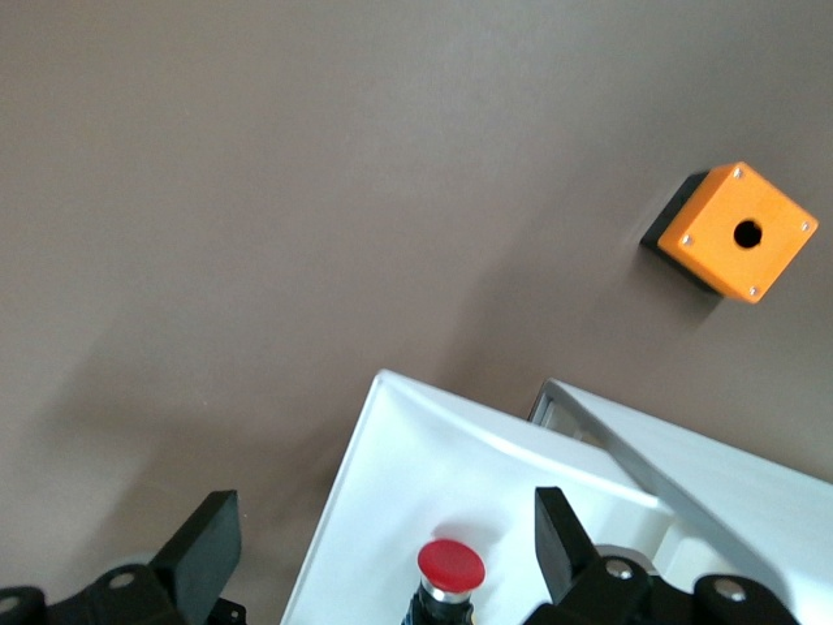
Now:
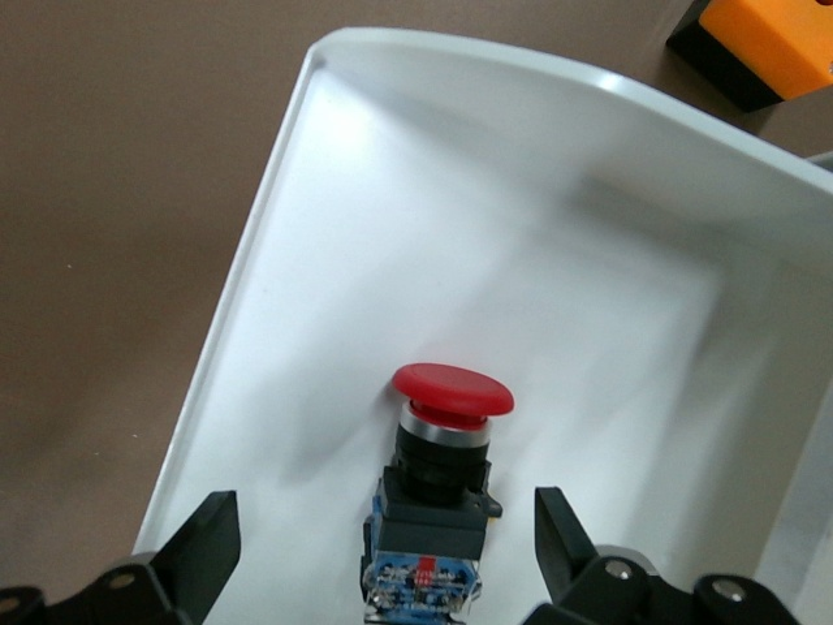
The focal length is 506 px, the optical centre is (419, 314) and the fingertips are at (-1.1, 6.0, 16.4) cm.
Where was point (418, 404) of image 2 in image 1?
[431, 579]
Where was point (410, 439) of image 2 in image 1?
[426, 594]
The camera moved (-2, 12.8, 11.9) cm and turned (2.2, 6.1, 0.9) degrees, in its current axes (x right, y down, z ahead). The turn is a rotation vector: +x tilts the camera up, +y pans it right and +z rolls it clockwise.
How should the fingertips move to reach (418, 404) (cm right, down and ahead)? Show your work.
Match in image 1: (431, 579)
Lens distortion: small
With the camera's turn undone = (431, 579) rotated by (-2.2, -6.1, -0.9) degrees = (381, 605)
Parallax in y = 605 - 404 = 201 px
Pixels from centre = 605 - 314 = 291 px
Depth = (focal length × move down - pixels from centre × move ahead) / parallax = (506 × 12.8 - 291 × 11.9) / 201 = (6476.8 - 3462.9) / 201 = 3013.9 / 201 = 15.0 cm
Right of the camera = (x - centre x) × depth / focal length = (418 - 419) × 15.0 / 506 = 0.0 cm
Down from the camera = (y - centre y) × depth / focal length = (404 - 314) × 15.0 / 506 = 2.7 cm
From the fingertips = (right, down, depth) - fingertips = (0.0, 2.7, 15.0) - (-1.1, 6.0, 16.4) = (1.1, -3.3, -1.4) cm
Between the fingers? no
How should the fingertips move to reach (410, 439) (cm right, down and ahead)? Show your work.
Match in image 1: (426, 594)
Lens distortion: small
With the camera's turn undone = (426, 594) rotated by (-2.2, -6.1, -0.9) degrees = (376, 621)
Parallax in y = 621 - 439 = 182 px
Pixels from centre = 621 - 314 = 307 px
Depth = (focal length × move down - pixels from centre × move ahead) / parallax = (506 × 12.8 - 307 × 11.9) / 182 = (6476.8 - 3653.3) / 182 = 2823.5 / 182 = 15.5 cm
Right of the camera = (x - centre x) × depth / focal length = (410 - 419) × 15.5 / 506 = -0.3 cm
Down from the camera = (y - centre y) × depth / focal length = (439 - 314) × 15.5 / 506 = 3.8 cm
From the fingertips = (right, down, depth) - fingertips = (-0.3, 3.8, 15.5) - (-1.1, 6.0, 16.4) = (0.8, -2.2, -0.9) cm
Between the fingers? no
